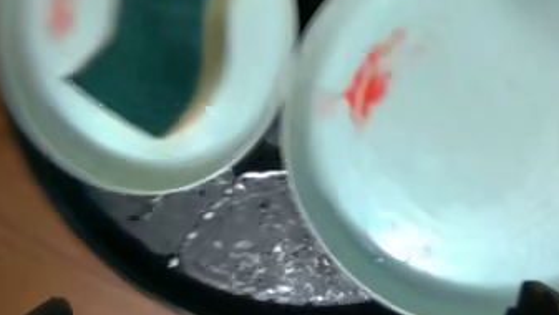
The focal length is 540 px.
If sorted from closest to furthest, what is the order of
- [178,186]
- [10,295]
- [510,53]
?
[510,53] < [178,186] < [10,295]

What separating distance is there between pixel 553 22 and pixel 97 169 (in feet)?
0.855

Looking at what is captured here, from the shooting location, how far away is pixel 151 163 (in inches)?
12.74

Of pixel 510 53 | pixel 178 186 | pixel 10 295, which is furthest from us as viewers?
pixel 10 295

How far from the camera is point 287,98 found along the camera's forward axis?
0.276 metres

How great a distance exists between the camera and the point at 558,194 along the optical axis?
0.837 ft

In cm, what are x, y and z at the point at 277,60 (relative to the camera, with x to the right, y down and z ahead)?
(-0.1, -5.2, 28.5)

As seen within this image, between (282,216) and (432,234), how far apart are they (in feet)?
0.269

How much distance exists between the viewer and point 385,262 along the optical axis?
287mm

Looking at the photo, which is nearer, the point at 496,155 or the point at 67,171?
the point at 496,155

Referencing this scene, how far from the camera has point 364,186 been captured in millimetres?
288

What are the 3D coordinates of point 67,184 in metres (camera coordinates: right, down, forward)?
(-0.136, 0.017, 0.345)

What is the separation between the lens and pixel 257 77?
0.293 m

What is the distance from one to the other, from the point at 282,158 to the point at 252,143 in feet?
0.064

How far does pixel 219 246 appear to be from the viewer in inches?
12.69

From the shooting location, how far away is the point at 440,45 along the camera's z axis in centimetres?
26.0

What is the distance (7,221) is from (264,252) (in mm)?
189

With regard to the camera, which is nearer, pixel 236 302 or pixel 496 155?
pixel 496 155

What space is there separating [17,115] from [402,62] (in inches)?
9.18

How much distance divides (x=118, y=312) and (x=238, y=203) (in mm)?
121

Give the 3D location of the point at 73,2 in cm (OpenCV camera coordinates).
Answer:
(-12.4, -9.4, 32.1)

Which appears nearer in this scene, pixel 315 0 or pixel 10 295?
pixel 315 0

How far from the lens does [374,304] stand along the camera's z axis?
0.301 m
